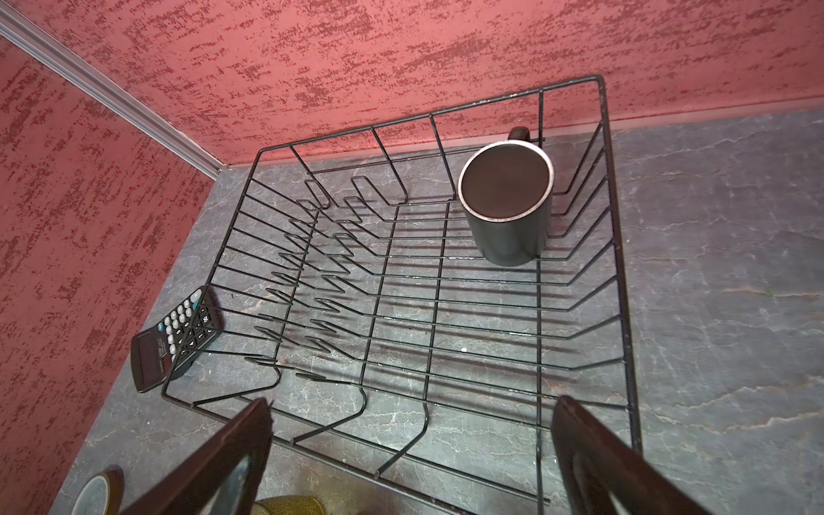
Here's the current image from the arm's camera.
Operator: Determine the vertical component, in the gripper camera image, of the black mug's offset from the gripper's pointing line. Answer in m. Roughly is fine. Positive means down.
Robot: -0.03
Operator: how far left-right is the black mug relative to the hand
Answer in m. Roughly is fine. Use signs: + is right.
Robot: 0.09
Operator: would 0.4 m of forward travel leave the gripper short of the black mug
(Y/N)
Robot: N.
